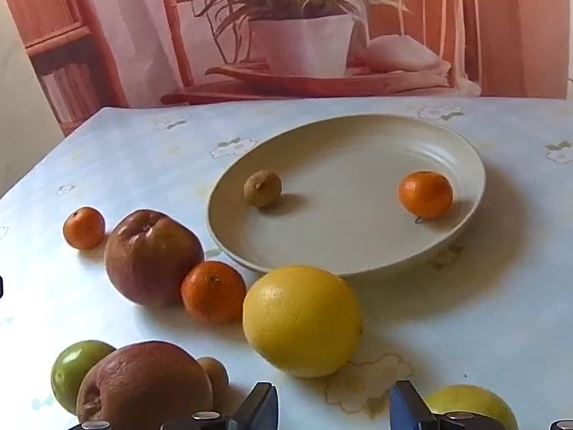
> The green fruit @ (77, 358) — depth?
approx. 248 millimeters
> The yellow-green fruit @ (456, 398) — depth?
approx. 193 millimeters
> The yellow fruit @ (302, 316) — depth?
approx. 234 millimeters
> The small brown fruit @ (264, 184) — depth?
approx. 364 millimeters
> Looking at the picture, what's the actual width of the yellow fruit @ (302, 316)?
approx. 60 millimeters
